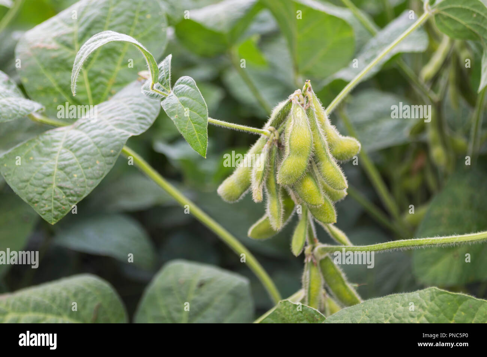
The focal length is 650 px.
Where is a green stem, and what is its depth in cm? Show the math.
Position in the image: (206, 222)
Edge pixels: (124, 146), (279, 295)
Size in pixels = √((279 − 124)² + (295 − 146)²) = 215 px
Actual size ≈ 13.9 cm
Distance = focal length × actual size / size in pixels = 650 × 13.9 / 215 = 42.0 cm
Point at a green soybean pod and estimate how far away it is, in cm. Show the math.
Position in the image: (295, 146)
Edge pixels: (290, 184), (301, 106)
Size in pixels = √((301 − 290)² + (184 − 106)²) = 79 px
Actual size ≈ 3.9 cm
Distance = focal length × actual size / size in pixels = 650 × 3.9 / 79 = 32.1 cm
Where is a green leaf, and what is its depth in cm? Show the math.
Position in the image: (195, 296)
Edge pixels: (142, 296), (251, 296)
Size in pixels = 251 − 142 = 109 px
Actual size ≈ 7.6 cm
Distance = focal length × actual size / size in pixels = 650 × 7.6 / 109 = 45.3 cm
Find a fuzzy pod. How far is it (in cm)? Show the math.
Position in the image: (324, 156)
Edge pixels: (308, 108), (337, 189)
Size in pixels = √((337 − 308)² + (189 − 108)²) = 86 px
Actual size ≈ 4.4 cm
Distance = focal length × actual size / size in pixels = 650 × 4.4 / 86 = 33.3 cm
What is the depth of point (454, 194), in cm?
47.1
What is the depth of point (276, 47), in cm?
60.4
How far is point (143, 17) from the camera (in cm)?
40.8
